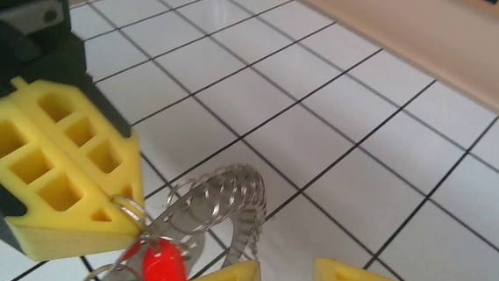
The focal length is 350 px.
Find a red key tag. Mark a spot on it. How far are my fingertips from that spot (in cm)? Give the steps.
Where the fingertips would meet: pixel (288, 277), depth ≈ 9.3 cm
Red key tag: pixel (164, 272), depth ≈ 12.5 cm
Forward = object depth - fingertip depth = 12.5 - 9.3 = 3.2 cm
Right of the fingertips ≈ -4.4 cm
Down from the fingertips ≈ 1.0 cm
Distance = √(forward² + right² + down²) = √(3.2² + (-4.4)² + 1.0²) = 5.5 cm
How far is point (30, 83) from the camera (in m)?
0.119
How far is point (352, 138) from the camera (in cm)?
42.9
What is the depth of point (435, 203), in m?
0.377
